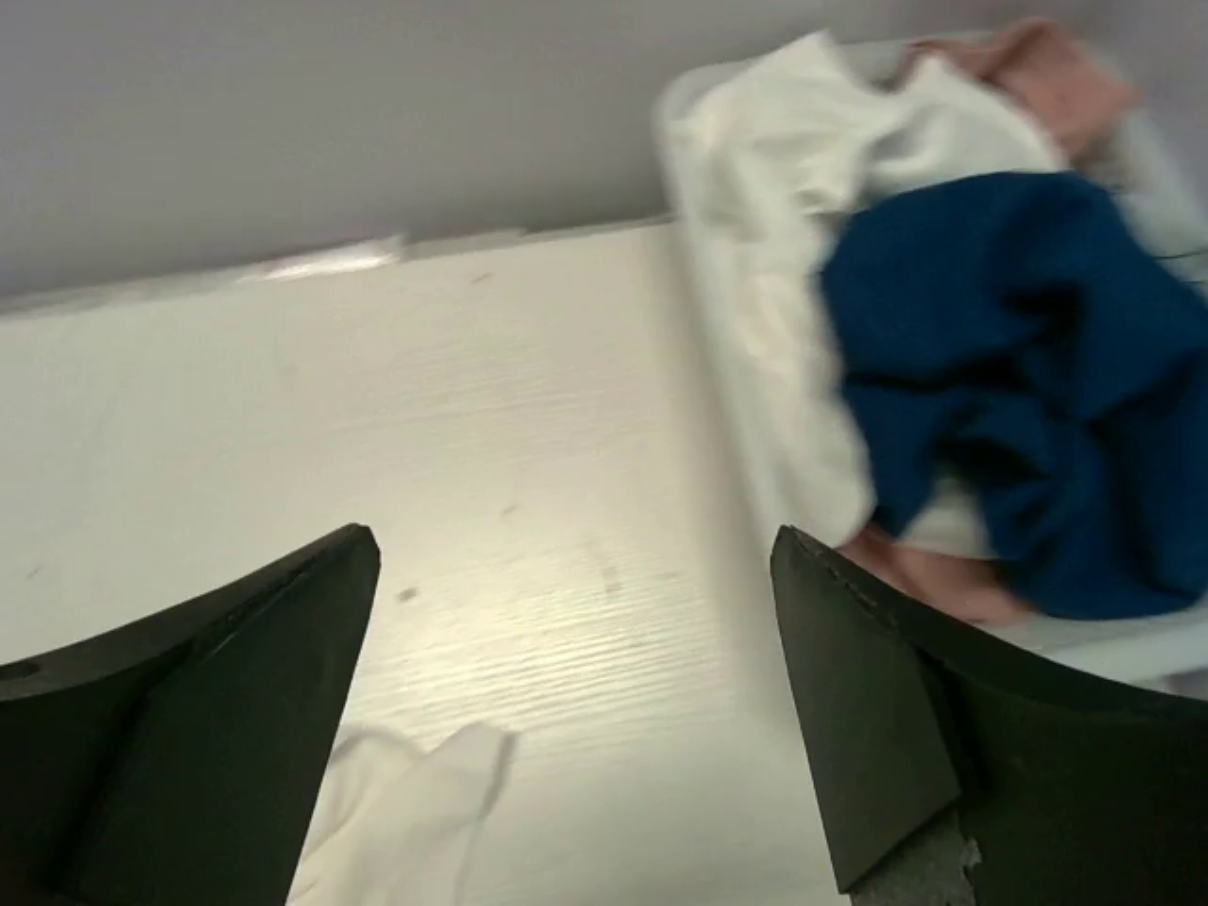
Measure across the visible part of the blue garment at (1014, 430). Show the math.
Real size ≈ 18.7 cm
Edge pixels: (1014, 174), (1014, 591)
Apparent size = 591 - 174 = 417 px
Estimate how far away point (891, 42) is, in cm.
40.7
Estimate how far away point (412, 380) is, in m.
0.450
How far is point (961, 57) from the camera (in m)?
0.396
